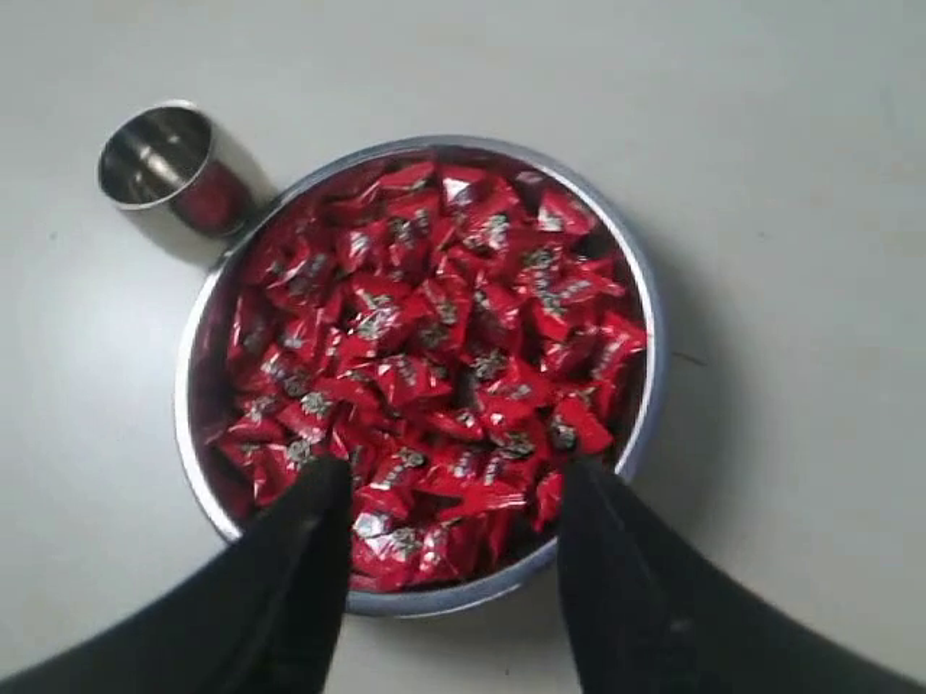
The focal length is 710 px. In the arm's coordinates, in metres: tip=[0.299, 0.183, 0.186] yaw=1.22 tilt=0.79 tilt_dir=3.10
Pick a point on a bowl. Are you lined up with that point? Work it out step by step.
Bowl: pixel (200, 393)
Going straight down, the gripper lands at: (587, 568)
Gap right in the picture: about -0.181 m
Gap up in the picture: about 0.080 m
Picture right, in the arm's axes = (cos(yaw), sin(yaw)) = (cos(1.22), sin(1.22)) = (0.344, 0.939)
Picture up, in the arm's axes = (-sin(yaw), cos(yaw)) = (-0.939, 0.344)
Move = gap right * picture right + gap up * picture up = -0.181 * (0.344, 0.939) + 0.080 * (-0.939, 0.344) = (-0.137, -0.142) m
Target = tip + move = (0.299, 0.183) + (-0.137, -0.142) = (0.162, 0.041) m
Distance to move = sqrt((-0.137)^2 + (-0.142)^2) = 0.197 m
Lined up (within 0.02 m)? 0.197 >= 0.02, so no
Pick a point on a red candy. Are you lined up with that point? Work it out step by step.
Red candy: pixel (426, 336)
Going straight down, the gripper lands at: (587, 568)
Gap right in the picture: about -0.069 m
Gap up in the picture: about 0.105 m
Picture right, in the arm's axes = (cos(yaw), sin(yaw)) = (cos(1.22), sin(1.22)) = (0.344, 0.939)
Picture up, in the arm's axes = (-sin(yaw), cos(yaw)) = (-0.939, 0.344)
Move = gap right * picture right + gap up * picture up = -0.069 * (0.344, 0.939) + 0.105 * (-0.939, 0.344) = (-0.122, -0.029) m
Target = tip + move = (0.299, 0.183) + (-0.122, -0.029) = (0.177, 0.154) m
Distance to move = sqrt((-0.122)^2 + (-0.029)^2) = 0.125 m
Lined up (within 0.02 m)? 0.125 >= 0.02, so no
